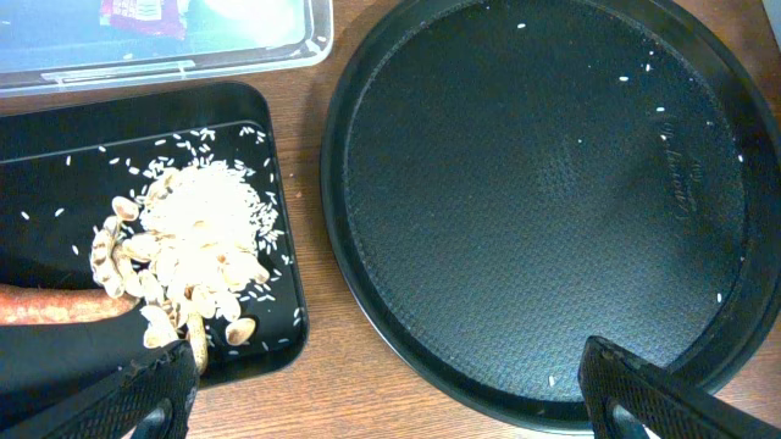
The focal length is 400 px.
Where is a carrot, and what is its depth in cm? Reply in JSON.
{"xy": [50, 303], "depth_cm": 23.7}
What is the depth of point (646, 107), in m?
0.328
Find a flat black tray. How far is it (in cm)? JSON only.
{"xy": [73, 171], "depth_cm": 27.3}
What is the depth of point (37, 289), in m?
0.242
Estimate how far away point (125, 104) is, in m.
0.254
